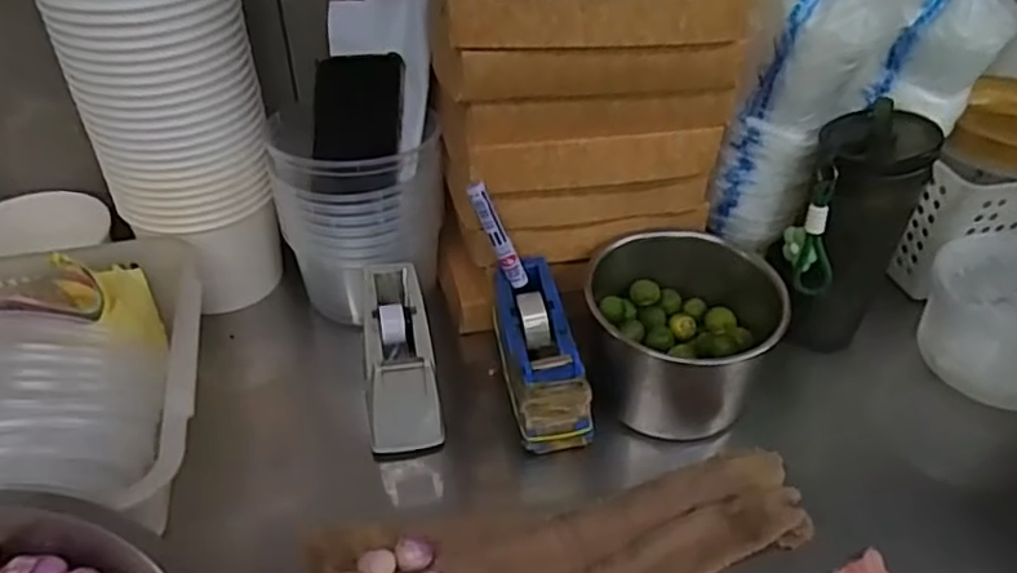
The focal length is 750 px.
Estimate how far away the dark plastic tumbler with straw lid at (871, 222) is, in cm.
63.0
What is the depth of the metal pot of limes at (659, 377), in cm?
63.5
